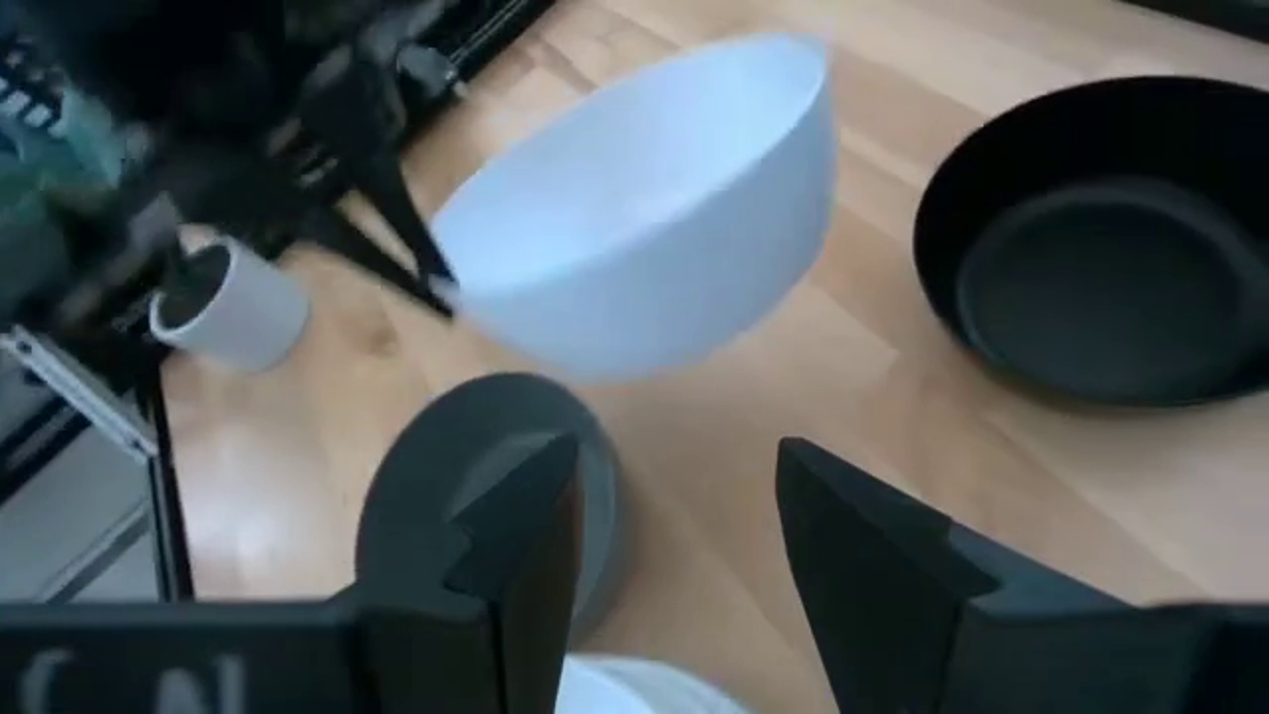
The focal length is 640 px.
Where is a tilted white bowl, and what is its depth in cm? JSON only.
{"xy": [635, 199], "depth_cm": 28.8}
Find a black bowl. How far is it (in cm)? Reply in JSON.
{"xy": [1101, 250], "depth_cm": 31.4}
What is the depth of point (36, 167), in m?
0.447
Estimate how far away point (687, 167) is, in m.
0.279
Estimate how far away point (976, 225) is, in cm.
33.1
